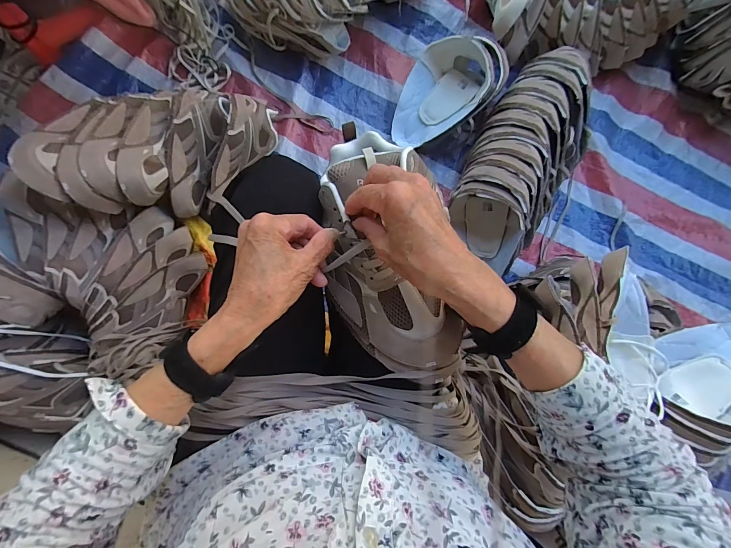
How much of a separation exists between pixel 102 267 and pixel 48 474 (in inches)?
19.22

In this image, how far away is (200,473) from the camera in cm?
32.2

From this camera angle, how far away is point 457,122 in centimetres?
73.6

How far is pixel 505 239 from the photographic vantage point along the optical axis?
2.423 ft

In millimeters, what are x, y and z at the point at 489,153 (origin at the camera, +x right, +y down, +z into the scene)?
(262, -254, 693)

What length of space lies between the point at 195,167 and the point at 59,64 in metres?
0.40

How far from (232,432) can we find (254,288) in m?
0.17

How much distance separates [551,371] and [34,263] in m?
0.83

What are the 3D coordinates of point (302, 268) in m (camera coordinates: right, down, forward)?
(-0.054, -0.005, 0.281)

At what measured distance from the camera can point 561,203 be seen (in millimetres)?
850

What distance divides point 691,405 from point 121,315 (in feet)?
3.43

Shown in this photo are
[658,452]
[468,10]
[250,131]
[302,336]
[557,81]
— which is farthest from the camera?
[468,10]

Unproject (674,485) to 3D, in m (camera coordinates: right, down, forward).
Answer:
(0.219, 0.150, 0.232)

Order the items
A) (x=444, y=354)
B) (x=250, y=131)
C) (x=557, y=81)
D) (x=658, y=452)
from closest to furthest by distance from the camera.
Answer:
(x=658, y=452) < (x=444, y=354) < (x=250, y=131) < (x=557, y=81)

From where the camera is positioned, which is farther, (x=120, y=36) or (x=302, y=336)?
(x=120, y=36)

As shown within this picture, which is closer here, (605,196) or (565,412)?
(565,412)

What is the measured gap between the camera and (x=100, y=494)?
230mm

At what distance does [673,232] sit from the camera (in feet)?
2.95

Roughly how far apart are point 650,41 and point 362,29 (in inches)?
27.97

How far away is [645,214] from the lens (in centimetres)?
90.9

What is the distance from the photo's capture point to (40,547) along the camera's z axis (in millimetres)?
210

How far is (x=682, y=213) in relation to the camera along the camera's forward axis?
894 millimetres
